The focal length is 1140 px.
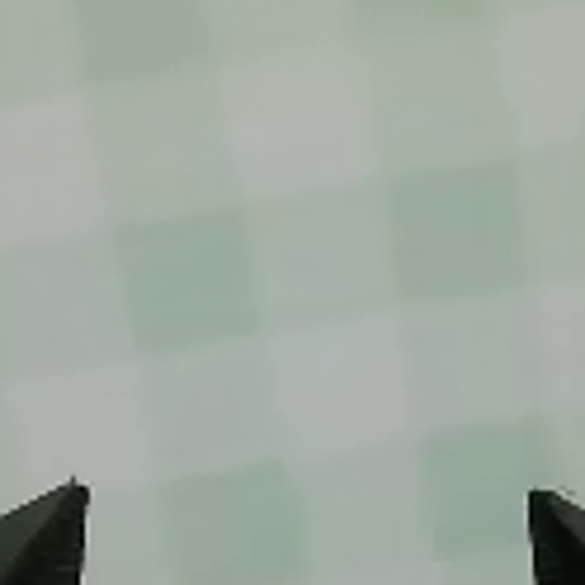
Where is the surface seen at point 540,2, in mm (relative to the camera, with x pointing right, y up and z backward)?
(69, 81, -320)

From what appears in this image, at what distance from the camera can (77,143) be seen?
328 mm

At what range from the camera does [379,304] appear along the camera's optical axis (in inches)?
13.00

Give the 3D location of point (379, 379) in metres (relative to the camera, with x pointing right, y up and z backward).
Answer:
(0.026, -0.026, -0.332)

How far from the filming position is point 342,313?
0.33m

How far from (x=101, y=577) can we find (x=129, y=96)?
143mm

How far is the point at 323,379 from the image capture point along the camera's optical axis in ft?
1.09

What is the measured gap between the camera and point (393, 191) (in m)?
0.33

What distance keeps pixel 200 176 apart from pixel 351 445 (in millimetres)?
90

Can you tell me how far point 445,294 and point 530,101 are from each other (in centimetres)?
6.0

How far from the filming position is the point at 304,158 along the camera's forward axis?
1.072 ft

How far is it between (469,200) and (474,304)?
0.03m

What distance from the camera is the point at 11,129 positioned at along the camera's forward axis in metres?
0.33

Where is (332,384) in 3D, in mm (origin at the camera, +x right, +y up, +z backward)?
(12, -27, -333)

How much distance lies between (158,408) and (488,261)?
10.6 cm

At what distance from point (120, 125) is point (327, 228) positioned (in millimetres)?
66

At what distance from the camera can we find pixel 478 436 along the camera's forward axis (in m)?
0.33

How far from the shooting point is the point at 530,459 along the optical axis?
0.33m
